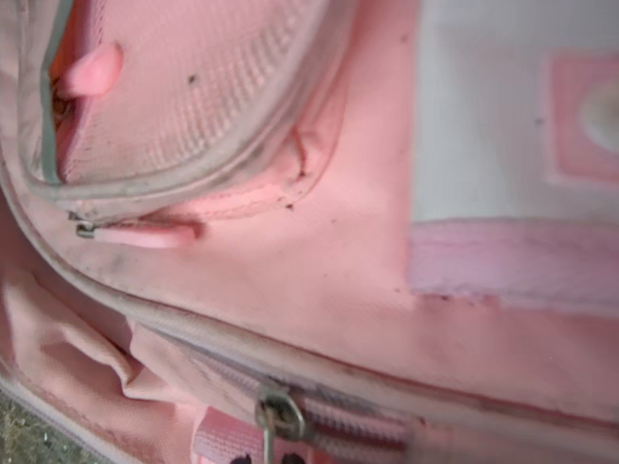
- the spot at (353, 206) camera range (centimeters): 7.9
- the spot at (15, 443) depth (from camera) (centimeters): 17.9
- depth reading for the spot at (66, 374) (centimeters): 13.1
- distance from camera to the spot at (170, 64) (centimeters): 8.4
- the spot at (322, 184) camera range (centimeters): 8.1
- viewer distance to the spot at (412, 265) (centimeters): 7.2
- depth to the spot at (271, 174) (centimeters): 7.7
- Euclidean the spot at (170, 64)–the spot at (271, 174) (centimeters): 3.3
